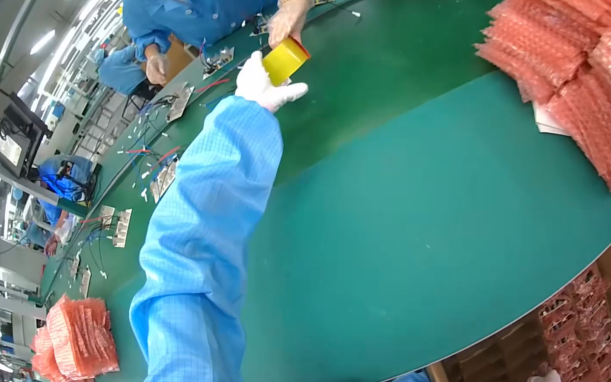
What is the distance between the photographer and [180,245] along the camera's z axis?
9.70 inches

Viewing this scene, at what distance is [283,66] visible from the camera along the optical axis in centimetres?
42.0

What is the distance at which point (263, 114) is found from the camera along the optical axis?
32.5 centimetres

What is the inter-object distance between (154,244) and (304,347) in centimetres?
25.7

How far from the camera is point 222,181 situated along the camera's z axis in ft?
0.986

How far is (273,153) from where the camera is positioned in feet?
1.136

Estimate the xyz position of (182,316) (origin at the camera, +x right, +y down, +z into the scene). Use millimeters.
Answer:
(-110, 107, 197)

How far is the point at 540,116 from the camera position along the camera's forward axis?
0.282 meters

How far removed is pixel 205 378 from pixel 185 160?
0.243m

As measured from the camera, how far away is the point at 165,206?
259 mm

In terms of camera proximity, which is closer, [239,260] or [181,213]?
[181,213]

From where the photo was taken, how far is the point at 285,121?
0.540 meters

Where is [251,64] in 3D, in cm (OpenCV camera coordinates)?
(-9.0, -20.5, 39.4)

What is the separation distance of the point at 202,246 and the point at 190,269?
0.040 meters

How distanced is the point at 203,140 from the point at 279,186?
0.186 m

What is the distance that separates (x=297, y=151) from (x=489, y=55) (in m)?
0.390

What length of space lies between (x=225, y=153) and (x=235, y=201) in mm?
61

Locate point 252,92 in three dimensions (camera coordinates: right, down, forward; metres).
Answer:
(-0.077, -0.141, 0.359)

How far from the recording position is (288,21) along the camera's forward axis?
1.320 feet
